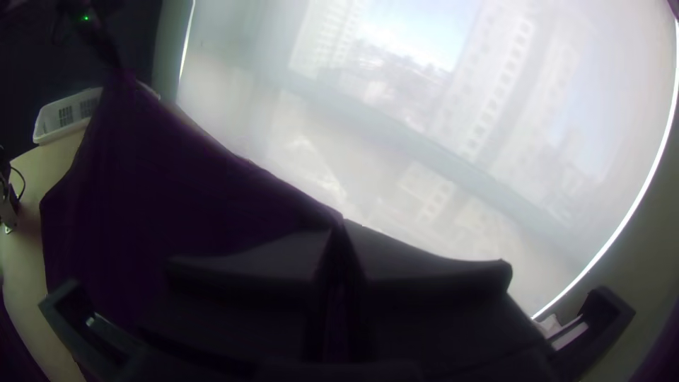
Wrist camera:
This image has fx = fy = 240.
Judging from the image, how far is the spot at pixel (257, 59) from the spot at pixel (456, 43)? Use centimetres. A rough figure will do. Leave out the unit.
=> 66
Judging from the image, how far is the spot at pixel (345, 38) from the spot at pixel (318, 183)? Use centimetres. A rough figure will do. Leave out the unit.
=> 46
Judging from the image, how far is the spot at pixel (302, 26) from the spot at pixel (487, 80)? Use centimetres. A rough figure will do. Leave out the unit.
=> 55
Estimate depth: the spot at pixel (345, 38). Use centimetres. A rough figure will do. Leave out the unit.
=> 62
